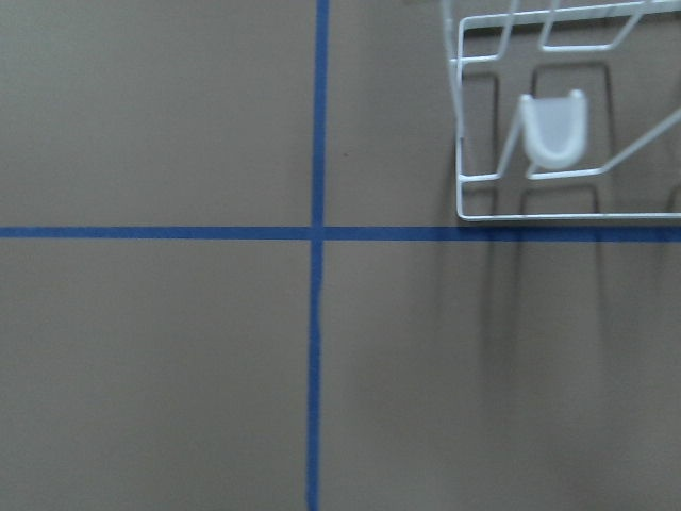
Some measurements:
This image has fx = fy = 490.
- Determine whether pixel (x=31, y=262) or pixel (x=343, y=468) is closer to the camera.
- The nearer to the camera, of pixel (x=31, y=262) and pixel (x=343, y=468), is pixel (x=343, y=468).
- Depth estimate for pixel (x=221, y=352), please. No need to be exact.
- Along the camera's viewing axis, pixel (x=221, y=352) is 15 inches out.
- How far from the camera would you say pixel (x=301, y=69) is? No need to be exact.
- From the viewpoint of this photo, pixel (x=301, y=69) is 14 inches away.
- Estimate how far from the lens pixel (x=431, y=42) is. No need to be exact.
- Pixel (x=431, y=42) sits 13 inches from the camera.
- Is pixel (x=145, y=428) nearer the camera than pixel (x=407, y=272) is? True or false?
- False
